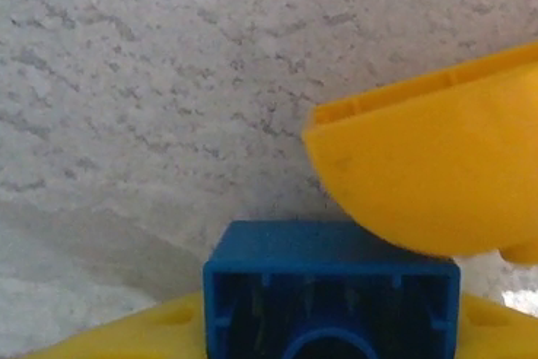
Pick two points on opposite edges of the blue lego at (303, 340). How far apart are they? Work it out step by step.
Actual size ≈ 3.0 cm
Endpoints: (207, 340), (455, 340)
Size in pixels = 455 - 207 = 248 px
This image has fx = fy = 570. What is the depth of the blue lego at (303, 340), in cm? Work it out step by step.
Depth = focal length × actual size / size in pixels = 570 × 3.0 / 248 = 6.9 cm
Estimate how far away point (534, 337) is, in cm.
7.3
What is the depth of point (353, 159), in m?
0.063
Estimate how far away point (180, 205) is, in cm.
9.5
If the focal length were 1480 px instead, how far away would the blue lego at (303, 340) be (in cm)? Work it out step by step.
Depth = focal length × actual size / size in pixels = 1480 × 3.0 / 248 = 17.9 cm
